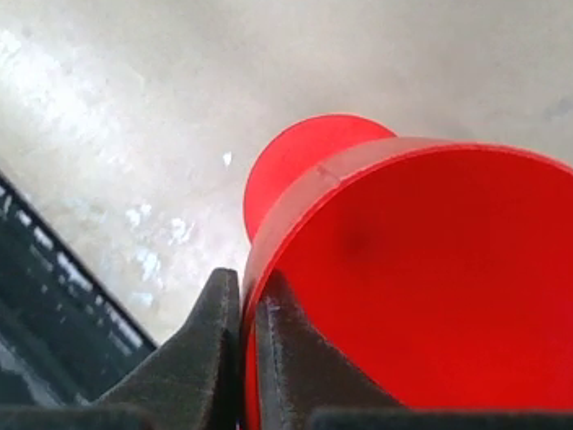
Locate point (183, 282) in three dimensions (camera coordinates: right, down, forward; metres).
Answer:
(-0.055, 0.036, 0.372)

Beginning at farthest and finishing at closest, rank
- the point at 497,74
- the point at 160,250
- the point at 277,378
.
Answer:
the point at 160,250 > the point at 497,74 > the point at 277,378

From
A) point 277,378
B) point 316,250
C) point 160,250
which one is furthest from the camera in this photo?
point 160,250

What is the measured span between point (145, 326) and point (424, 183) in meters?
0.255

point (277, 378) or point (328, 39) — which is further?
point (328, 39)

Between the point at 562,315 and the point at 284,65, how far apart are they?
0.749 ft

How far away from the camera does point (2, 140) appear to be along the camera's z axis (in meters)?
0.371

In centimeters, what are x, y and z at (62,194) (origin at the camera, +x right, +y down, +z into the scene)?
(-12.0, -1.1, 37.2)

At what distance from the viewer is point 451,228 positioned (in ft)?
0.520

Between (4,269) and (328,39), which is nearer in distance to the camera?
(328,39)

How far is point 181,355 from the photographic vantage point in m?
0.096

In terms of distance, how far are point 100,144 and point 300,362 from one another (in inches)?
11.63

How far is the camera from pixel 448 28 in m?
0.339

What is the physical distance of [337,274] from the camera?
0.545ft

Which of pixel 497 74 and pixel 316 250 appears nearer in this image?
pixel 316 250

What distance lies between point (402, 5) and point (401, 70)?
3.1 centimetres

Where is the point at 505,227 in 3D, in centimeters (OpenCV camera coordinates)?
(4.6, 0.3, 15.2)

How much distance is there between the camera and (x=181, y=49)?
354 mm

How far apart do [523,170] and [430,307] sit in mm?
43

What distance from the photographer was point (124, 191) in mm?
368

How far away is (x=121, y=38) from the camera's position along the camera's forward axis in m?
0.356

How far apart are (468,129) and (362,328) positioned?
0.667 ft

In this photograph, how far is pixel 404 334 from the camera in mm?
167
